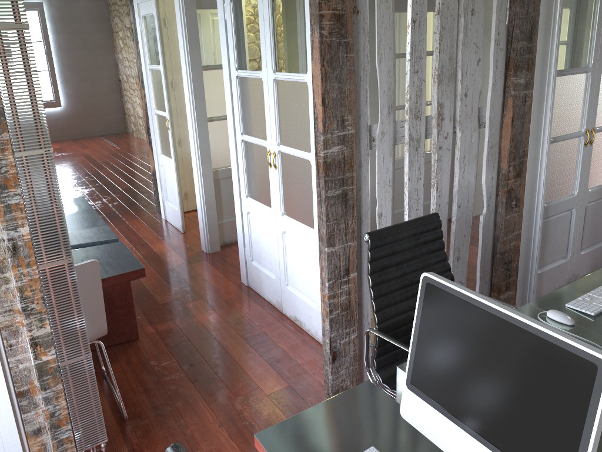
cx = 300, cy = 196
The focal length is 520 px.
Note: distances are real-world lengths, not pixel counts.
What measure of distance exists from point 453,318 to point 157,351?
94.8 inches

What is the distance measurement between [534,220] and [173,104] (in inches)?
146

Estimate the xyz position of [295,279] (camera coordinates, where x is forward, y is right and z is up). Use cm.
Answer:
(334, -4, -53)

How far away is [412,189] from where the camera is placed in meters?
2.68

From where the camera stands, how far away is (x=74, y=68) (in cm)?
1054

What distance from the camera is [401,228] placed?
222cm

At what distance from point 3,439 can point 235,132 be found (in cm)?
229

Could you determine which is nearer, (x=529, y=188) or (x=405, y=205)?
(x=405, y=205)

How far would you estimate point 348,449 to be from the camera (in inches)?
55.6

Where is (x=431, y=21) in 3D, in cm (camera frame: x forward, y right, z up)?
(560, 141, 188)

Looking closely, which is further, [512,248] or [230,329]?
[230,329]

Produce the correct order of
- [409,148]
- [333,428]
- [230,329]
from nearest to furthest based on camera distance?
[333,428] < [409,148] < [230,329]

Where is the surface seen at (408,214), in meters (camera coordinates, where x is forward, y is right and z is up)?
(2.70, 0.56, -0.09)

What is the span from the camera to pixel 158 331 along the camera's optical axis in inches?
135

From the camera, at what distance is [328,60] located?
2.18 m

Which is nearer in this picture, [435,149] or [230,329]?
[435,149]

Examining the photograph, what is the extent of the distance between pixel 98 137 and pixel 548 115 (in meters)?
9.69

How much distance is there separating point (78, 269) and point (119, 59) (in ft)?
30.8

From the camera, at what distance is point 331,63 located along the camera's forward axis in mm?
2186

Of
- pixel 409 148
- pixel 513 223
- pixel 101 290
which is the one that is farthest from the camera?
pixel 513 223

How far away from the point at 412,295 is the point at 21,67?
171 centimetres

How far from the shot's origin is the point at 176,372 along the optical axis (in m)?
3.00

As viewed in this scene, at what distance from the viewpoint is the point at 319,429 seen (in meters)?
1.49
